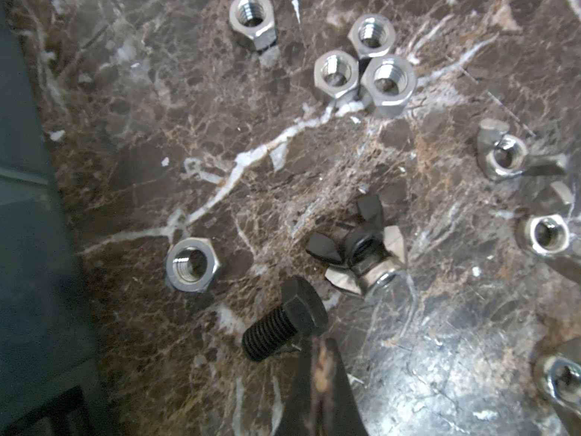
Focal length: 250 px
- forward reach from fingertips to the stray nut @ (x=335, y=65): 8 cm
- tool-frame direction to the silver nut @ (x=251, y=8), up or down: up
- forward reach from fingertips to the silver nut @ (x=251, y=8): 9 cm
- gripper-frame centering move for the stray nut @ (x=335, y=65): 1 cm to the right / 9 cm up
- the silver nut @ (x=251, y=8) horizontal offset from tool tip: 3 cm to the left
